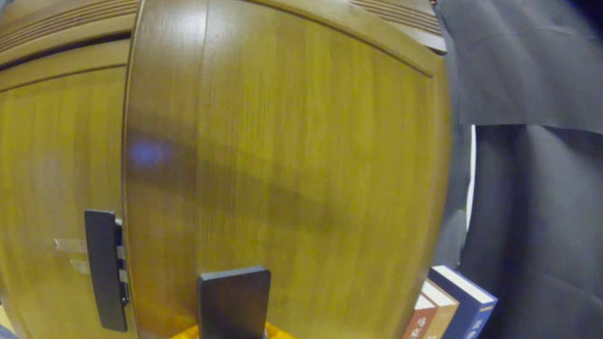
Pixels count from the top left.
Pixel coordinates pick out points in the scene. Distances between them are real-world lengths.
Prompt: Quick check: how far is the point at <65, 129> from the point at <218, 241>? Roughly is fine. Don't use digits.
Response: nine inches

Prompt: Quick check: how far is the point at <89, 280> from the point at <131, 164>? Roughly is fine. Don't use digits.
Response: nine inches

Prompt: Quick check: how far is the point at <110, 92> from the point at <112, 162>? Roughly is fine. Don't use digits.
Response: three inches

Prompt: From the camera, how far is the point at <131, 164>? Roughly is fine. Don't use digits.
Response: four inches

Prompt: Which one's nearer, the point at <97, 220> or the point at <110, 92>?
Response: the point at <97, 220>

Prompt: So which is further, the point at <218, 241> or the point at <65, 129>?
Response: the point at <65, 129>

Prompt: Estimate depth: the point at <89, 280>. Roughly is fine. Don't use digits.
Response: eight inches

